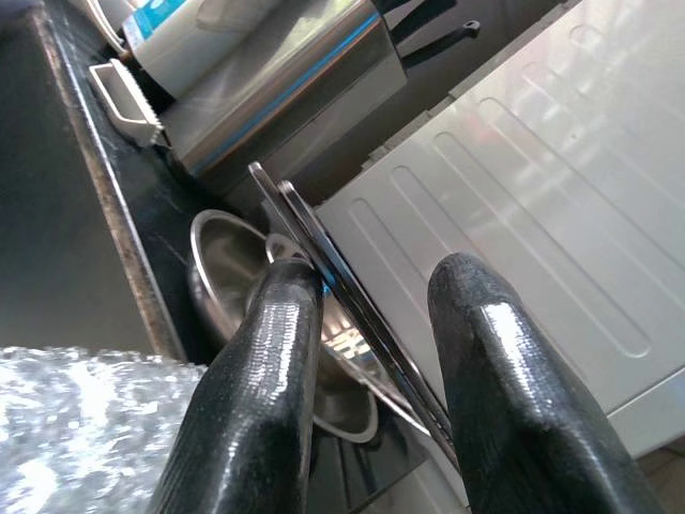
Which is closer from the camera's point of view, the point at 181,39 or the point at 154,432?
the point at 154,432

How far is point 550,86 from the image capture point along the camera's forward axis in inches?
24.46

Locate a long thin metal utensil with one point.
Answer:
[353,312]

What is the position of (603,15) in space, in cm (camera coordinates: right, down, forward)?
(37.6, -35.1, 62.2)

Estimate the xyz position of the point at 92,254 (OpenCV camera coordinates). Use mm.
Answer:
(-157, -1, 264)

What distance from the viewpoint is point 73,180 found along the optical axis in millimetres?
293

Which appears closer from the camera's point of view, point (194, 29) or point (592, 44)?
point (194, 29)

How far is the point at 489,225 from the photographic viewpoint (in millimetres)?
603

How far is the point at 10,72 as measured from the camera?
362 millimetres

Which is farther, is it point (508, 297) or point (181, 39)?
point (181, 39)

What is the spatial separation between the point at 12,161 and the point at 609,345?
0.632 metres

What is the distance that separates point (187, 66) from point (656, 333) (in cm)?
59.9

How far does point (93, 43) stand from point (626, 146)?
64.4 centimetres

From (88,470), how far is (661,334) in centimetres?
58.9

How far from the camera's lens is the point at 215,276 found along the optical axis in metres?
0.298

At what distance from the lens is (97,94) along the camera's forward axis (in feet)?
1.157

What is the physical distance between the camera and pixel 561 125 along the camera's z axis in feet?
1.977

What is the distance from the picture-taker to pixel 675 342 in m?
0.495
